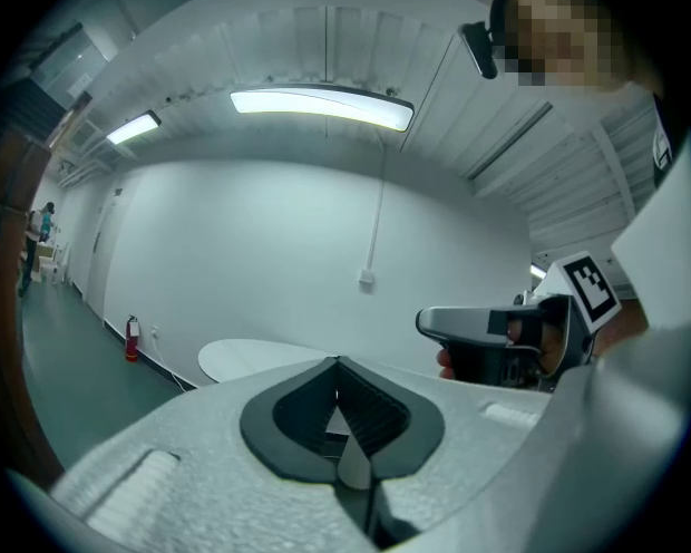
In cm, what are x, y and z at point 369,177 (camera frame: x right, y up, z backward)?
(20.5, 83.5, -129.7)

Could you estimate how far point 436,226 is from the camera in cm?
129.9

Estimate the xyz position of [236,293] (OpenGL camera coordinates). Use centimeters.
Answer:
(-81.4, -13.1, -112.4)

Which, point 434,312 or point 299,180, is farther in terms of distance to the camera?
point 299,180

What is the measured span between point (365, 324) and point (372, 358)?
259mm

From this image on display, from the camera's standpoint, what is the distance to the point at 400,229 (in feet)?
4.157

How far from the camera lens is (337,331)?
114.8 centimetres

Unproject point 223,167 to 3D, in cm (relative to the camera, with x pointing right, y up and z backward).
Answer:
(-114.9, 103.5, -121.0)

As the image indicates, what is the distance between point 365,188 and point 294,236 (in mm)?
689

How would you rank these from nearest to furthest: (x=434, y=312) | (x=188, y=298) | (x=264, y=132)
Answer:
(x=434, y=312) < (x=188, y=298) < (x=264, y=132)

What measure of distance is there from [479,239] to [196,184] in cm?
275.7

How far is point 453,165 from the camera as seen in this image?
1.331 metres

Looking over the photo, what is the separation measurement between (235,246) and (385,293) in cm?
119.6

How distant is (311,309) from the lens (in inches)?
45.32

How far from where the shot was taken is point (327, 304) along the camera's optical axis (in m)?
1.162

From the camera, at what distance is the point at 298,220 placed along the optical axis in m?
1.214

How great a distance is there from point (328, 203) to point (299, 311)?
84.8cm

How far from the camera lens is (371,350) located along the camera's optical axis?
3.772ft

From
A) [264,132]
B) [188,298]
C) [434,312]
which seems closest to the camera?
[434,312]

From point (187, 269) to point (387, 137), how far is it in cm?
209.5

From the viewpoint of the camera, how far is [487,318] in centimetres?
10.8

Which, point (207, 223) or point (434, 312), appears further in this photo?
point (207, 223)
